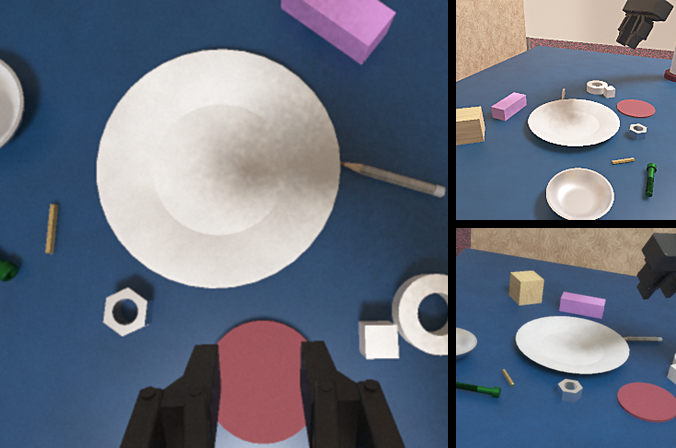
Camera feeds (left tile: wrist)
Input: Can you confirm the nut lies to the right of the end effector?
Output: No
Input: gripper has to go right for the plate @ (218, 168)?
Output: No
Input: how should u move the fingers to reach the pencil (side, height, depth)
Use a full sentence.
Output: Seen from the gripper's frame, the fingertips reach the pencil by moving 114 mm to the right, 29 mm up and 179 mm forward.
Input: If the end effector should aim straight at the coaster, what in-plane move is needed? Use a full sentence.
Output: The end effector points straight at the coaster after shifting 1 mm to the right and 116 mm down.
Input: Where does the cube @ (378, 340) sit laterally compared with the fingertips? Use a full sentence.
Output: The left/right displacement of the cube @ (378, 340) relative to the tool tip is 88 mm to the right.
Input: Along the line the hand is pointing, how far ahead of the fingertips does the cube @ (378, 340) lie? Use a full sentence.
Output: The forward offset of the cube @ (378, 340) from the gripper's fingertips along the gripper's axis is 107 mm.
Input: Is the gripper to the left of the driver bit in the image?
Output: No
